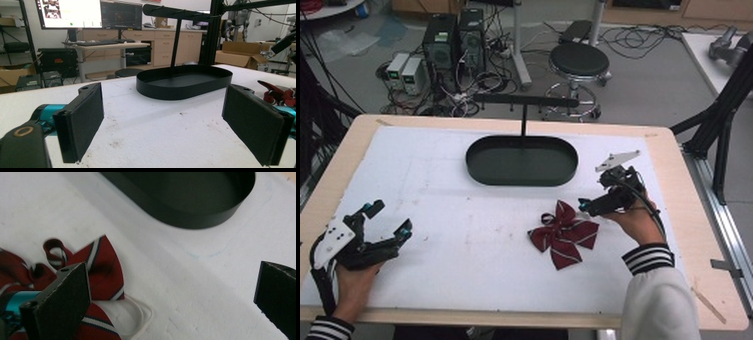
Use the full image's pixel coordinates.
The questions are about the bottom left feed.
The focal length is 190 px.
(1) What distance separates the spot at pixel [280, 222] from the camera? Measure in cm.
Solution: 23 cm.
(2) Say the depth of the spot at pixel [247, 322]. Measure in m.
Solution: About 0.18 m.
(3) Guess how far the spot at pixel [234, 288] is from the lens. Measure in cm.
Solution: Somewhere near 19 cm.
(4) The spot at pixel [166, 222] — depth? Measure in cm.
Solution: It's 21 cm away.
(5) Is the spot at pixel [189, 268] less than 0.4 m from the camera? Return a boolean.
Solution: True
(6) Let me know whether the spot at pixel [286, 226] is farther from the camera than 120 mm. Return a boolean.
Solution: True
